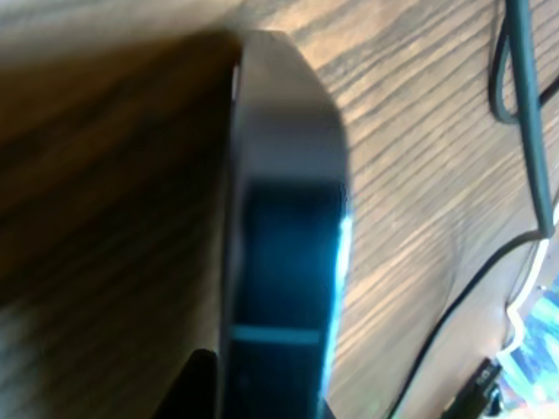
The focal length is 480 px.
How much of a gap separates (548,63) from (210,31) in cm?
22.1

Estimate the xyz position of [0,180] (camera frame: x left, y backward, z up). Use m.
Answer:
(0.043, -0.068, 0.004)

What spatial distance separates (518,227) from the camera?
383 millimetres

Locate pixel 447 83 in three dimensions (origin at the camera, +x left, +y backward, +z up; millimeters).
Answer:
(-58, -172, 44)

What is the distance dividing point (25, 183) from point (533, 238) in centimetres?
42.6

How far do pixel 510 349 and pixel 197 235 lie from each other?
2.140 feet

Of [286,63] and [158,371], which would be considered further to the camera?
[158,371]

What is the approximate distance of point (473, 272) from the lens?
335 millimetres

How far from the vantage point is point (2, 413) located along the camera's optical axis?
87 millimetres

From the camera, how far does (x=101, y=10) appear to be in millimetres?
69

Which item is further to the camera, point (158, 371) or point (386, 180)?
point (386, 180)

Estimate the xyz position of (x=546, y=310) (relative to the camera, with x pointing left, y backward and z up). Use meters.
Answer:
(-0.519, -0.991, -0.198)

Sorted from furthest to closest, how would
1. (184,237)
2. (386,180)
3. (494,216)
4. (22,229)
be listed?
1. (494,216)
2. (386,180)
3. (184,237)
4. (22,229)

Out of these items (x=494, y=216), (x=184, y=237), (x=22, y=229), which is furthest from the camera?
(x=494, y=216)

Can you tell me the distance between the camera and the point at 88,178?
0.260ft

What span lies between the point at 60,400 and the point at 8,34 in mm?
75

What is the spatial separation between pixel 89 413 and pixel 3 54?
0.083 m

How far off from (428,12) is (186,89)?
3.47 inches

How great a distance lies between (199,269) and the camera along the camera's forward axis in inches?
4.46

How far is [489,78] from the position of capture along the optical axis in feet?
0.655

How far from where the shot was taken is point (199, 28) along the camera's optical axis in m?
0.084

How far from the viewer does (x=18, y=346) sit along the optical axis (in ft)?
0.273

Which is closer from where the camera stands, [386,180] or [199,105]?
[199,105]
